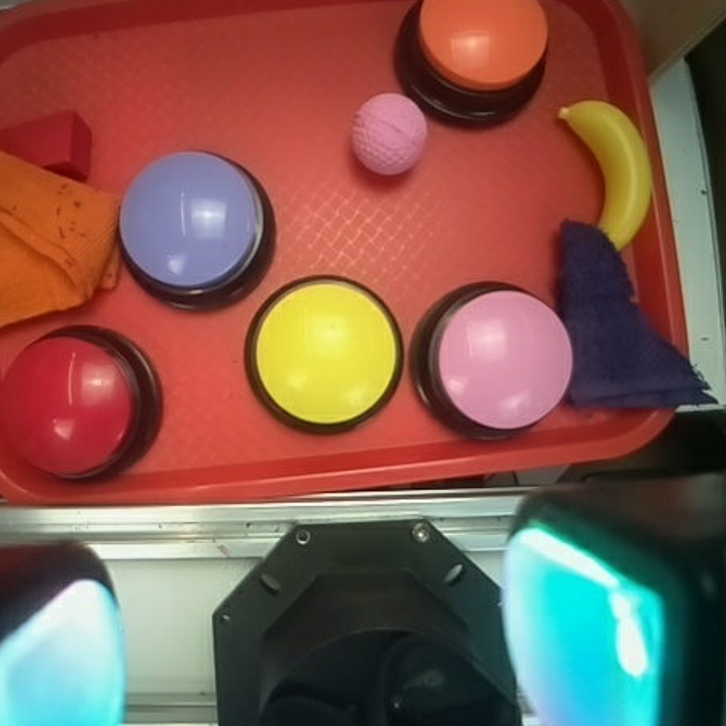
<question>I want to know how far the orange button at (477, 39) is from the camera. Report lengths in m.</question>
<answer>0.272 metres or so.</answer>
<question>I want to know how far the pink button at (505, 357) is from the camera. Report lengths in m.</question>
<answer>0.275 metres or so.</answer>
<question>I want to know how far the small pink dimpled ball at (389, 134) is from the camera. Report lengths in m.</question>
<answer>0.276 metres or so.</answer>
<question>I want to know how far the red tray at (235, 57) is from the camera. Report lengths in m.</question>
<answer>0.310 metres or so.</answer>
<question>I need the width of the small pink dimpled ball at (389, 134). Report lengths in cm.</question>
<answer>roughly 4.1 centimetres</answer>
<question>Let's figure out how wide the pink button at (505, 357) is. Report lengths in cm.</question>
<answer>I'd estimate 7.2 centimetres.</answer>
